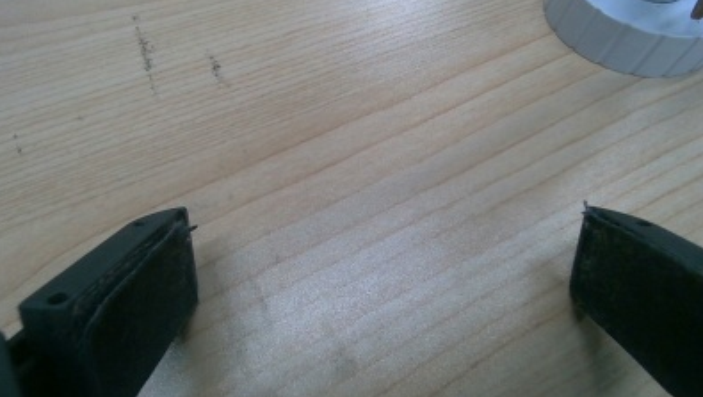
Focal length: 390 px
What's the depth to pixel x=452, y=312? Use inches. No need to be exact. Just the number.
4
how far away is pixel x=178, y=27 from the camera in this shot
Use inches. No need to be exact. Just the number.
5
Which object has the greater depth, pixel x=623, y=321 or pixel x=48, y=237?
pixel x=48, y=237
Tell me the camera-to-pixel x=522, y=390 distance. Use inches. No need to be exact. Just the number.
3
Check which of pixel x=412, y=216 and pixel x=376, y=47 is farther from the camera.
pixel x=376, y=47
